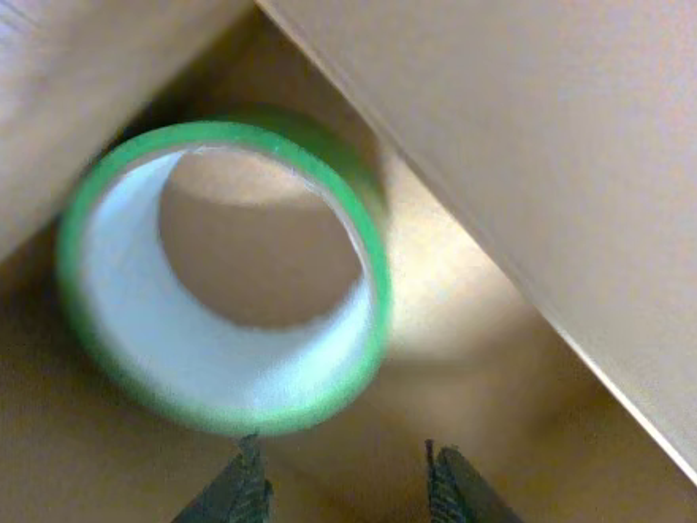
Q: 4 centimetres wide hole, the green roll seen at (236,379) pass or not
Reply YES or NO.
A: NO.
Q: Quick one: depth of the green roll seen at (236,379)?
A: Approx. 17.4 centimetres.
